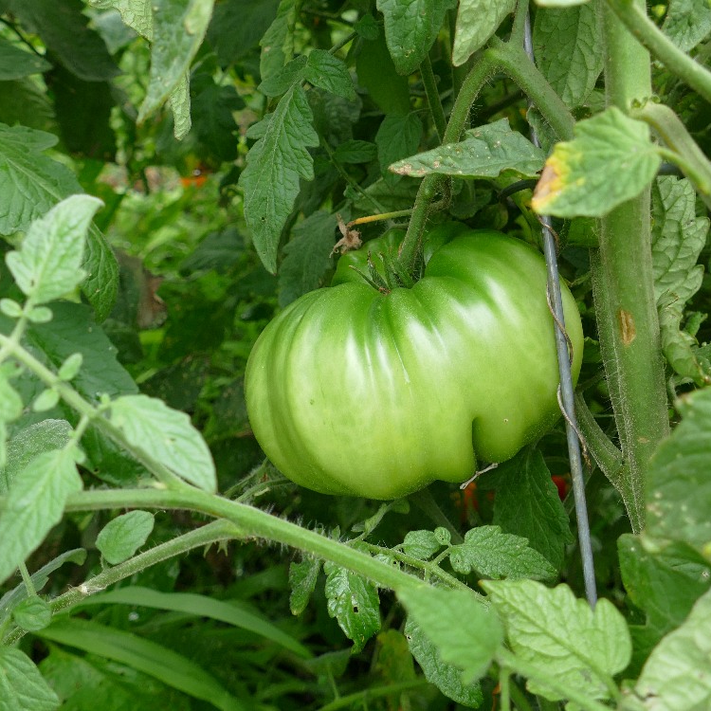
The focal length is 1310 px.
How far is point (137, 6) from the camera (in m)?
0.373
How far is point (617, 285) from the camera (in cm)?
36.9
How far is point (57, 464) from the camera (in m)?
0.302
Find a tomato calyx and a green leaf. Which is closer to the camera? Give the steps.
Tomato calyx: at (388, 272), depth ≈ 43.7 cm
Green leaf: at (200, 611), depth ≈ 51.4 cm
Comparison: 43.7 < 51.4
Closer: tomato calyx
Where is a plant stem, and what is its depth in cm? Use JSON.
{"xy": [630, 295], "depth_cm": 36.8}
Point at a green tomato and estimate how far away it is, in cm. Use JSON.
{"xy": [410, 373], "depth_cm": 39.8}
